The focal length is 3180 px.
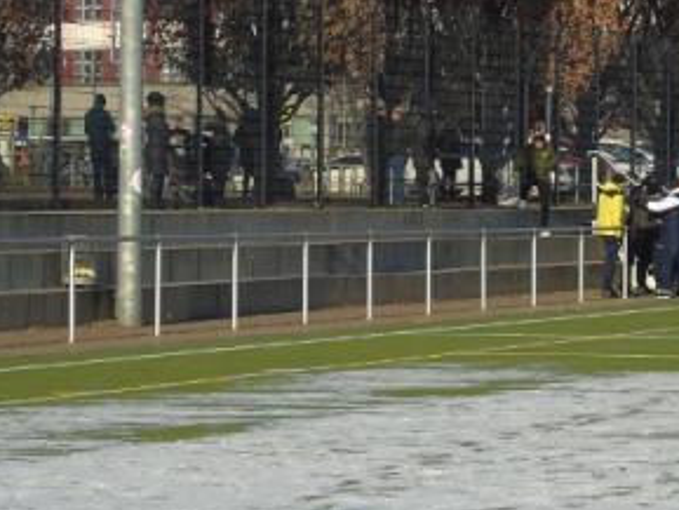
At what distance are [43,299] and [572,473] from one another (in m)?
15.6

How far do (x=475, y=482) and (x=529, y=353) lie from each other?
41.9ft

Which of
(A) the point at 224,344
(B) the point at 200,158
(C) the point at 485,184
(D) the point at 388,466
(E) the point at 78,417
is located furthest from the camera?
(C) the point at 485,184

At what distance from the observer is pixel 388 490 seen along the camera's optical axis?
52.4 feet

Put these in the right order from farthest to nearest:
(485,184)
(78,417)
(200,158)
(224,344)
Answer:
(485,184) > (200,158) > (224,344) > (78,417)

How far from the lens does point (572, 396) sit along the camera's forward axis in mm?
23299

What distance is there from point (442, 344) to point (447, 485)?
14.6 m

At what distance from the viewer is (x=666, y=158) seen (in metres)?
53.4

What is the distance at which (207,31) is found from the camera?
39886mm

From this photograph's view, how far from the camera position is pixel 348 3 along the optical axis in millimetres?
47014

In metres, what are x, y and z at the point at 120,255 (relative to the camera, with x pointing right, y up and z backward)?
(-2.21, 0.00, -32.23)

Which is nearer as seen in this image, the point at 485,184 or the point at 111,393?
the point at 111,393

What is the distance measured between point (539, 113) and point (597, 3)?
9.31 metres

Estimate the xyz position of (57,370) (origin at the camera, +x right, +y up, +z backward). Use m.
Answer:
(-2.33, -0.95, -26.35)

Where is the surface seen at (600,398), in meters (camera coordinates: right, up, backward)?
(1.89, -1.04, -23.01)

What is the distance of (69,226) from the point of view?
35.8 meters

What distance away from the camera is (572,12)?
187ft

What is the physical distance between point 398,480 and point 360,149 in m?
27.1

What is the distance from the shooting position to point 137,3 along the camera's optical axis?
107ft

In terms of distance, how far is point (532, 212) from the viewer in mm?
46803

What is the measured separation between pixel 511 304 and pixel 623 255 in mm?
2548

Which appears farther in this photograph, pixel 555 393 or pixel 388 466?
pixel 555 393
